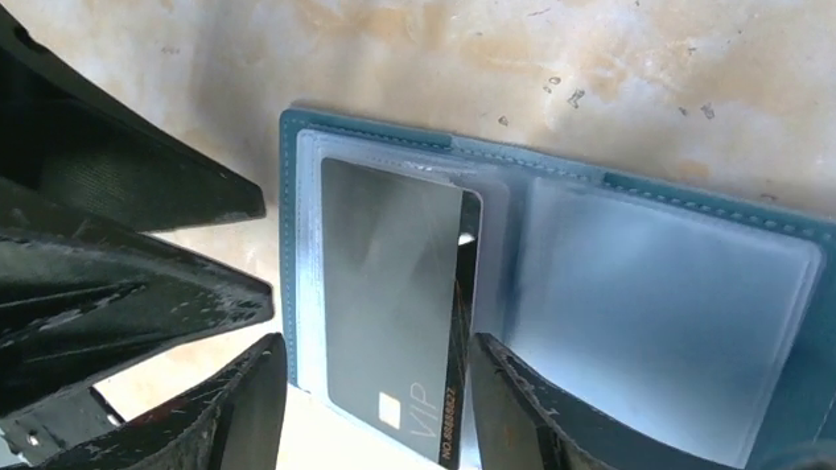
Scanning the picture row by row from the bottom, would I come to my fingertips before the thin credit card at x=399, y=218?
Yes.

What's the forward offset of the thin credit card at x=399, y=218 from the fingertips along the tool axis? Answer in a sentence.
The along-axis distance from the fingertips to the thin credit card at x=399, y=218 works out to 0.03 m.

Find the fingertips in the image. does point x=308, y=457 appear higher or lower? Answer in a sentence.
Point x=308, y=457 is lower in the image.

